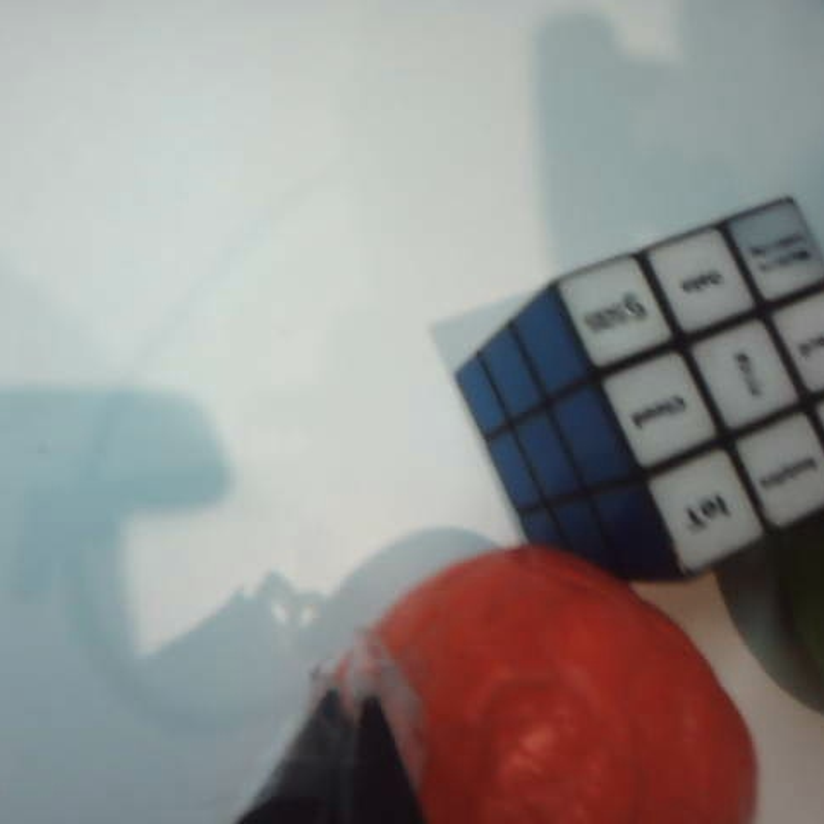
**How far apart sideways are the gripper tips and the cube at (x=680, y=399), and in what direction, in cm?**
5.3 cm right.

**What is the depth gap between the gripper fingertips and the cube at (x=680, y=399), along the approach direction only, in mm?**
Roughly 55 mm.

